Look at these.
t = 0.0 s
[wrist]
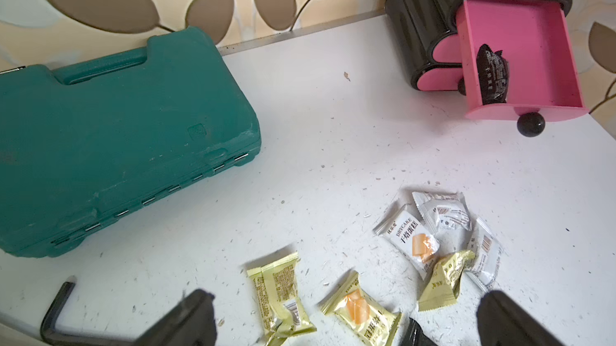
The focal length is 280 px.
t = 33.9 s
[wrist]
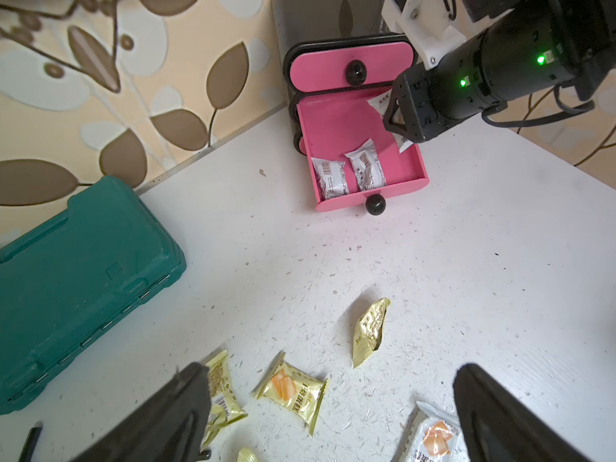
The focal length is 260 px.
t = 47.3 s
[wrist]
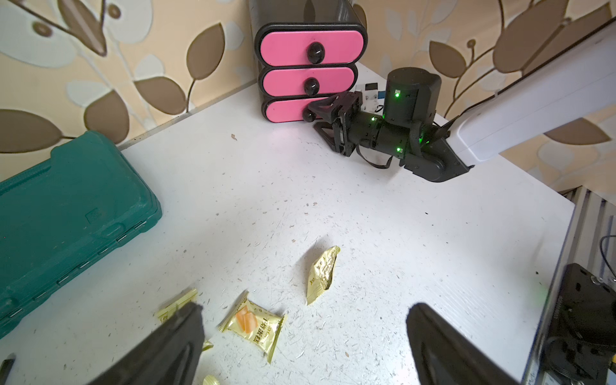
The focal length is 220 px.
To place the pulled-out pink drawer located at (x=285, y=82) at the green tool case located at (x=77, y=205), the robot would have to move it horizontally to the left in the image.
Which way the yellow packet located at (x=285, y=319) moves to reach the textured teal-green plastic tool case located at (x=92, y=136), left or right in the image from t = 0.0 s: left.
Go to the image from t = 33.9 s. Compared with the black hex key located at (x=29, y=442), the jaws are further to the right in the image.
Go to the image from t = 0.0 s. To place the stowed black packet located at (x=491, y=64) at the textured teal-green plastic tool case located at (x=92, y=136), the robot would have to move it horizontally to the left in the image.
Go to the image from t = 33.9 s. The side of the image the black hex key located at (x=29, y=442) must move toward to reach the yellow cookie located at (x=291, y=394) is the right.
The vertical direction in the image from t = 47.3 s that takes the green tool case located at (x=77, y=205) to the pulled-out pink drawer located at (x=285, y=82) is up.
